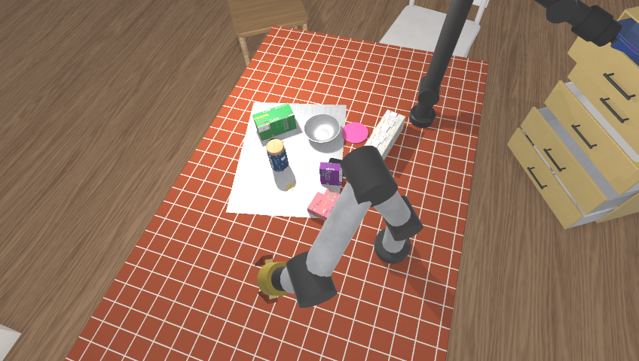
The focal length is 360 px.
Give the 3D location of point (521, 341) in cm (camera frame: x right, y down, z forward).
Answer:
(87.5, 70.1, 156.4)

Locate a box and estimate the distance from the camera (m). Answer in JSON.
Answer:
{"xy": [386, 132], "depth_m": 1.197}

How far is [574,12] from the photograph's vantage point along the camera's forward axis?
0.91 meters

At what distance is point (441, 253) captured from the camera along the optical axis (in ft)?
3.42

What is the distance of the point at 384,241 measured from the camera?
99.0cm

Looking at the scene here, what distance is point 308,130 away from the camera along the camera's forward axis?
4.218 ft

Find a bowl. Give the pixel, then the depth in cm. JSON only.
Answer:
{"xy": [322, 128], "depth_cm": 130.3}

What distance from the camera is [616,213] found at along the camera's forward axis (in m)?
1.74

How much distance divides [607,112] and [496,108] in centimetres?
74.2

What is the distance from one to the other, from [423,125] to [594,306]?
121.0 centimetres

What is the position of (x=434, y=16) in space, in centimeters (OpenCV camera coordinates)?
(64.8, -92.8, 203.1)

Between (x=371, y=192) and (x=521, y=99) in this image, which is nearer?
(x=371, y=192)

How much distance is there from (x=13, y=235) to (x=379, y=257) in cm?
207.0

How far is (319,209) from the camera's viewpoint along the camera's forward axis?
110.3cm

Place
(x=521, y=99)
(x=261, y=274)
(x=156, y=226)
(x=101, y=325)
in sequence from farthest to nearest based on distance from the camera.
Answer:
(x=521, y=99) > (x=156, y=226) > (x=101, y=325) > (x=261, y=274)

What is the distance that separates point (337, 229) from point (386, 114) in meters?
0.69

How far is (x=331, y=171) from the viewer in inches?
43.59

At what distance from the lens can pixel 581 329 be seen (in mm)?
1577

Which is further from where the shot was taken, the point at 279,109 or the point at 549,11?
the point at 279,109
